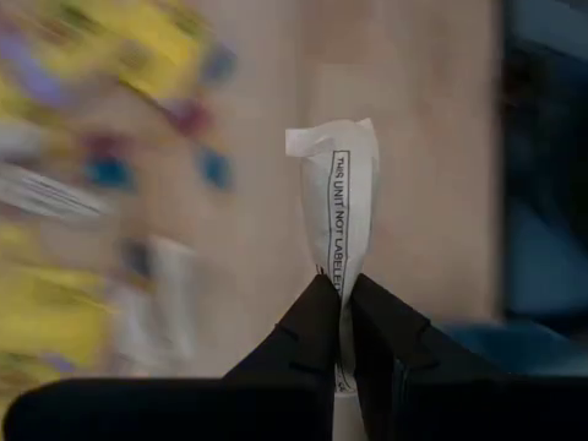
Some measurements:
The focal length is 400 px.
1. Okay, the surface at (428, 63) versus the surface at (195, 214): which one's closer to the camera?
the surface at (195, 214)
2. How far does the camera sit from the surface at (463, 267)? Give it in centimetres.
37.3cm
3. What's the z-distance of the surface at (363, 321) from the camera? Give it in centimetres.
8.2cm
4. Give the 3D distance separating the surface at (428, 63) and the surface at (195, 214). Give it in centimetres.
26.2cm
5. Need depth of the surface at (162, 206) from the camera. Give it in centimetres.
29.4cm
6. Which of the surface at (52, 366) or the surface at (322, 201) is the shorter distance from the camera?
the surface at (322, 201)
